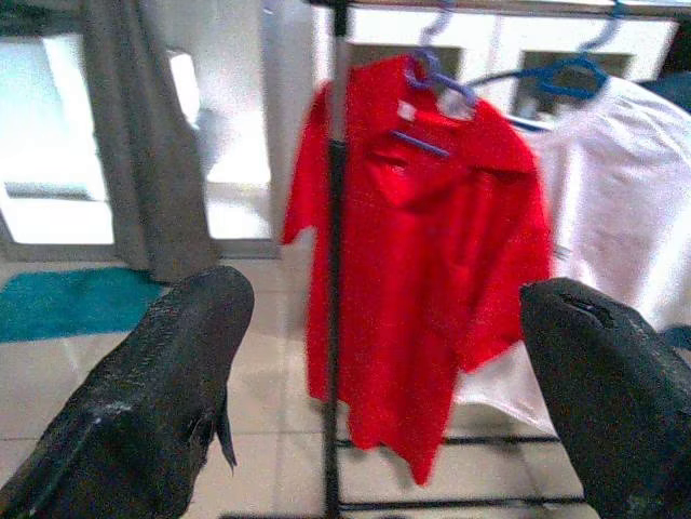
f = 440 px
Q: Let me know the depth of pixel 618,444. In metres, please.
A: about 0.071 metres
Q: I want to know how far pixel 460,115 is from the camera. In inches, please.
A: about 20.8 inches
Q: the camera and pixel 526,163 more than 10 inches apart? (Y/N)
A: Y
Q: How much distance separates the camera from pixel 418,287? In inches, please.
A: about 23.8 inches
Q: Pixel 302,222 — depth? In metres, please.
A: about 0.697 metres
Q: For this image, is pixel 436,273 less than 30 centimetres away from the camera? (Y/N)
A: N
